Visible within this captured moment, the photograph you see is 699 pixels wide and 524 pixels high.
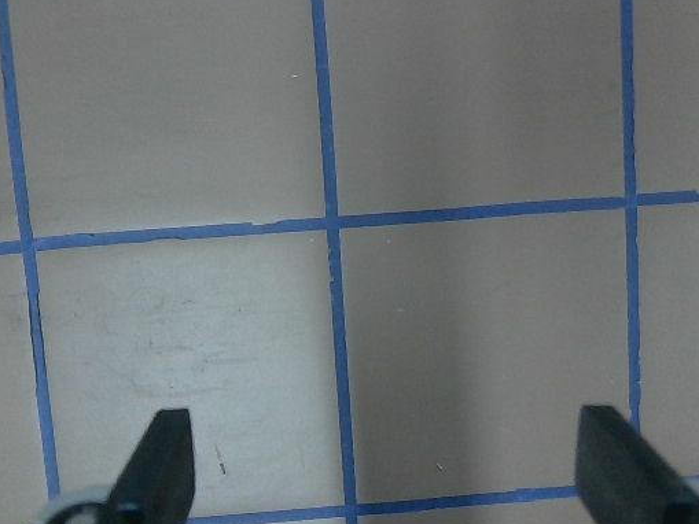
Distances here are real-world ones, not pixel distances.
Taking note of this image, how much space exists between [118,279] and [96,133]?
0.373 ft

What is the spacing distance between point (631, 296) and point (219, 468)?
0.362 metres

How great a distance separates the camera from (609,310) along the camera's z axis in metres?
0.524

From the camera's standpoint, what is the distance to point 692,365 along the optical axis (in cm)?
53.2

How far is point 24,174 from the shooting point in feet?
1.612

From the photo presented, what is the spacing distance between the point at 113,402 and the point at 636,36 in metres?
0.504

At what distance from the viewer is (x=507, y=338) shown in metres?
0.522

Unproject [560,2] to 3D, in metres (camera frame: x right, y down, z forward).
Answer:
(0.163, -0.201, 0.499)

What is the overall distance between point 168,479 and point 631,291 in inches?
18.85

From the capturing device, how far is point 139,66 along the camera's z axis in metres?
0.488

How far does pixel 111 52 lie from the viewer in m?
0.486

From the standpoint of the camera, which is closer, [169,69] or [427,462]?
[169,69]

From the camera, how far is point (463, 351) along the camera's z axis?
52.1cm

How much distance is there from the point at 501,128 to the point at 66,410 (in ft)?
1.354

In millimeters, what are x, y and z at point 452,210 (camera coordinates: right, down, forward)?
(81, -41, 510)

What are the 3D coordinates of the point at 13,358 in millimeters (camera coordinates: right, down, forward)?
(-267, 77, 504)

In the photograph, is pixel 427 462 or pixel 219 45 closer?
pixel 219 45

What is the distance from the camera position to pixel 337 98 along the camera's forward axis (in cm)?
49.7

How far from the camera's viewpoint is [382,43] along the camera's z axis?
19.49 inches

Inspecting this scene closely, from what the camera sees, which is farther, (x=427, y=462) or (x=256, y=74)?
(x=427, y=462)

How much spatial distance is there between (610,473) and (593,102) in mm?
439
